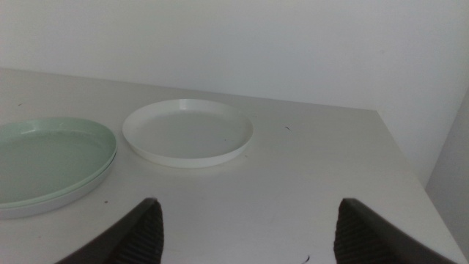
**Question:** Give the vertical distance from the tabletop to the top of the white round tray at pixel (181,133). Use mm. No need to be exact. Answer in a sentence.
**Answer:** Measured up from the tabletop, the highest point of the white round tray at pixel (181,133) is at 16 mm.

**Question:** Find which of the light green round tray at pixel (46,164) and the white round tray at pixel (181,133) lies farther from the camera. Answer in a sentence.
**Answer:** In this photo, of the light green round tray at pixel (46,164) and the white round tray at pixel (181,133), the more distant one is the white round tray.

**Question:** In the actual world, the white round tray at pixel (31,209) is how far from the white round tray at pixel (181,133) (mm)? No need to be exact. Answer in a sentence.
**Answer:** The distance from the white round tray at pixel (31,209) to the white round tray at pixel (181,133) is 215 mm.

